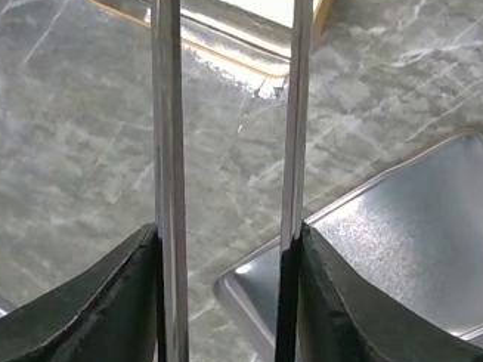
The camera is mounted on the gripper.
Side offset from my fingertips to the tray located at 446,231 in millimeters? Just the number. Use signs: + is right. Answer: 116
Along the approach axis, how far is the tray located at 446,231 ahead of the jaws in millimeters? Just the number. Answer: 100
